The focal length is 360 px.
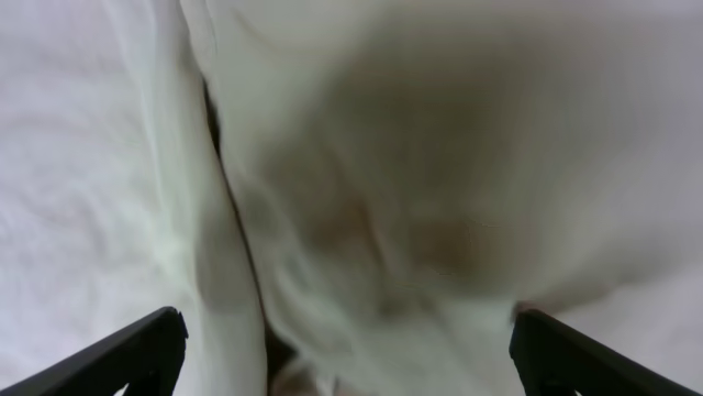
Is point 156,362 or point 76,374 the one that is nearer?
point 76,374

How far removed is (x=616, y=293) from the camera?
108mm

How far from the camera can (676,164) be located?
94mm

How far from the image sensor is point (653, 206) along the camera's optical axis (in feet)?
0.324

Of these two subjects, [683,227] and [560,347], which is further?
[683,227]

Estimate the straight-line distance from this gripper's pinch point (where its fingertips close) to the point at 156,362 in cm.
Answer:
4.6

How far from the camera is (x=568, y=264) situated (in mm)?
108

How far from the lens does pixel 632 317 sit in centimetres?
11.0

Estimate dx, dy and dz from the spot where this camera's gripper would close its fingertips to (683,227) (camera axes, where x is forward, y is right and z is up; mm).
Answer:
(4, 94, 26)

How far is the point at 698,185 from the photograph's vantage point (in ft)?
0.312

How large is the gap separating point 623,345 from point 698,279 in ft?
0.095

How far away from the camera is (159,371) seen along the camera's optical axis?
83 mm

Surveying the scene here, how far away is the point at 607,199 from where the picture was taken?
0.100 m

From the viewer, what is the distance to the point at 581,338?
7.3cm

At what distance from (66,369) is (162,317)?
24 millimetres

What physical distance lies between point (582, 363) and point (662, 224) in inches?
2.31

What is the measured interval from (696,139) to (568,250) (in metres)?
0.042

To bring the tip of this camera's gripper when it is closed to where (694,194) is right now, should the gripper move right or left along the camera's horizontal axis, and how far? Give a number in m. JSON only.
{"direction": "right", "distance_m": 0.094}

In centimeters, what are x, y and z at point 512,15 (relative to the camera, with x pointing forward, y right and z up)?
(9.1, 4.2, 4.7)

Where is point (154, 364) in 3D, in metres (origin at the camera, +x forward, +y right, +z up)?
(0.081, -0.045, -0.039)

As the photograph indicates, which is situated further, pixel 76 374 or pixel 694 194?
pixel 694 194

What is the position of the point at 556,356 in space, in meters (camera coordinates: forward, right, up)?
(0.077, 0.045, -0.035)

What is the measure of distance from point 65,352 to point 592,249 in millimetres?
210
